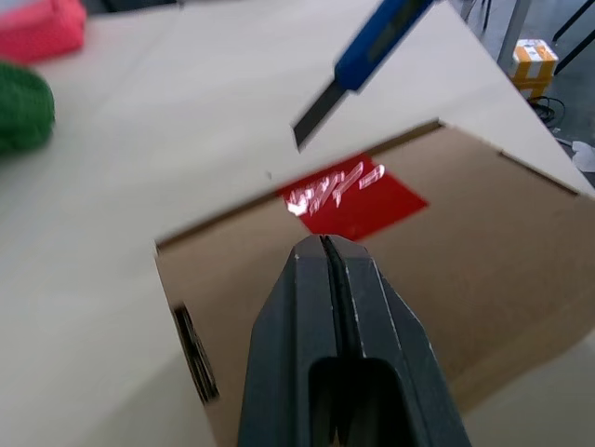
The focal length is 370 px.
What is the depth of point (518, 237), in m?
0.12
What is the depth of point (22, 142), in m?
0.32
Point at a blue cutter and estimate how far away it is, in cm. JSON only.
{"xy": [393, 19], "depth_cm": 11.5}
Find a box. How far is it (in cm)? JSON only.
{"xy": [482, 242], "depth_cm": 11.8}
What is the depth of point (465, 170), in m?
0.15
